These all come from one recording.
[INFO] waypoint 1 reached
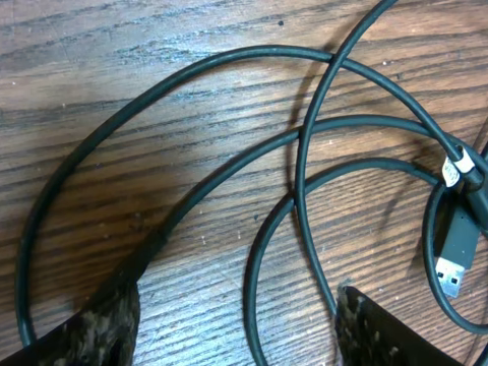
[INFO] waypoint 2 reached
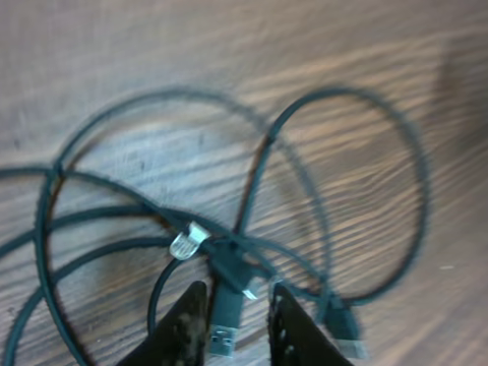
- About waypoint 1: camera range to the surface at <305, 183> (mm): 122
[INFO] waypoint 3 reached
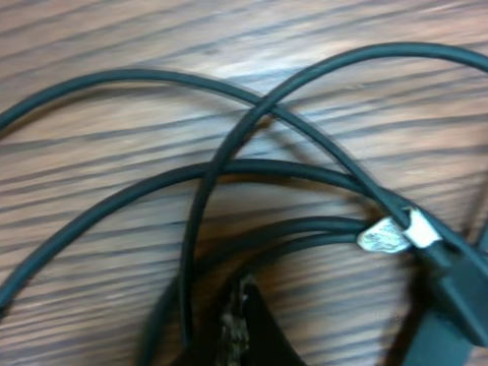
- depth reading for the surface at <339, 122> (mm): 99
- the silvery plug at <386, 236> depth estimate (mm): 93
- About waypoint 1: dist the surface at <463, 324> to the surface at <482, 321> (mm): 39
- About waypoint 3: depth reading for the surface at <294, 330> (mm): 97
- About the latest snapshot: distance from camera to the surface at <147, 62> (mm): 100
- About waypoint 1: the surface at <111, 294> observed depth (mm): 81
